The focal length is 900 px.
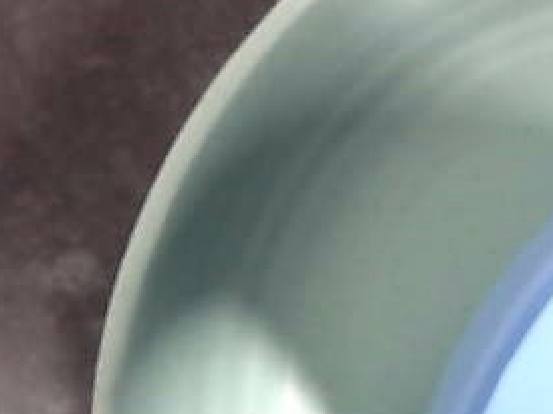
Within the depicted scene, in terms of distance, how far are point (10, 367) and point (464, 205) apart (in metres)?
0.08

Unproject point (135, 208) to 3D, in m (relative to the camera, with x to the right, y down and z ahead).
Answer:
(-0.024, 0.001, 0.161)

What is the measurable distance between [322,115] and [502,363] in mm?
64

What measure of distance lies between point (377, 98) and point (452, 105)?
14mm

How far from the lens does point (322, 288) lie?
15.8 centimetres

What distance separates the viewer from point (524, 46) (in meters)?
0.16

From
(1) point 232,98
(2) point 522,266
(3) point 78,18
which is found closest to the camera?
(2) point 522,266

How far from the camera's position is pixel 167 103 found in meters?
0.16

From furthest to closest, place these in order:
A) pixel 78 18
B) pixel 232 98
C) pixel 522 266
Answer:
pixel 78 18 > pixel 232 98 > pixel 522 266

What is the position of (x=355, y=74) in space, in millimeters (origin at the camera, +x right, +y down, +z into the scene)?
(13, -22, 149)

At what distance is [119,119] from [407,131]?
4.9 cm

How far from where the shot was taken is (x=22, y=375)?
0.528 ft

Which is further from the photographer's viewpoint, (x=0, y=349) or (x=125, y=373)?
(x=0, y=349)

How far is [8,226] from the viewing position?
159mm

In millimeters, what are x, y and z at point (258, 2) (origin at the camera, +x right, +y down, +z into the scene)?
(-3, -34, 160)

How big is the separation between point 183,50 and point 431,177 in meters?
0.05

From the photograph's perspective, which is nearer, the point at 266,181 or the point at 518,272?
the point at 518,272

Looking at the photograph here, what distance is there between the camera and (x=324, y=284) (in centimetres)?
15.8

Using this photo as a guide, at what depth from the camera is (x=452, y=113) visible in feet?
0.53

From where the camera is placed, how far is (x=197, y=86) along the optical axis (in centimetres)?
16.0

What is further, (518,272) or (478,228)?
(478,228)

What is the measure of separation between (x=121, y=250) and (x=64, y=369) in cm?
2.3

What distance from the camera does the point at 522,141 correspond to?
16.2 centimetres
